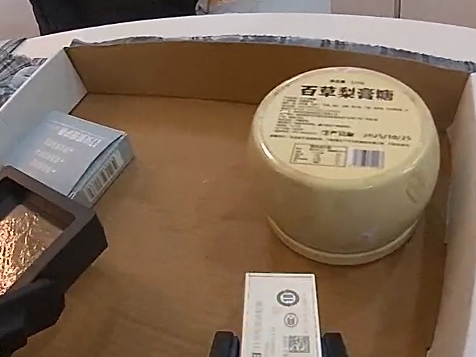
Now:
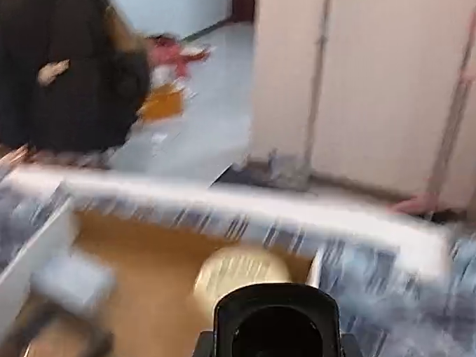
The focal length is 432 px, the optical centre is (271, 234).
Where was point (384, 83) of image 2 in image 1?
out of view
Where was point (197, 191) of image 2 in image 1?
[263, 19]
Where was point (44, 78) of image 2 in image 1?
out of view
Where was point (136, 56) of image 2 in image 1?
out of view
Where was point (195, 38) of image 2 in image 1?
out of view
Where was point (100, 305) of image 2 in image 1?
[105, 190]
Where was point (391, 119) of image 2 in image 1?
out of view
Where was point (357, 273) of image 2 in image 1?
out of view
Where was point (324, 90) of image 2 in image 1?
out of view
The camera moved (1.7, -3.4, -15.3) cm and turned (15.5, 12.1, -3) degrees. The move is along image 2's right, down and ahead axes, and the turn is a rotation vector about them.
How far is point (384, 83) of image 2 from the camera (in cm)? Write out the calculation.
Match in image 1: out of view, so can't triangulate
Depth ≈ 145.9 cm
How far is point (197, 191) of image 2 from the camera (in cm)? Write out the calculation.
Match in image 1: (263, 19)
Lens distortion: too large to triangulate
Depth ≈ 48.6 cm
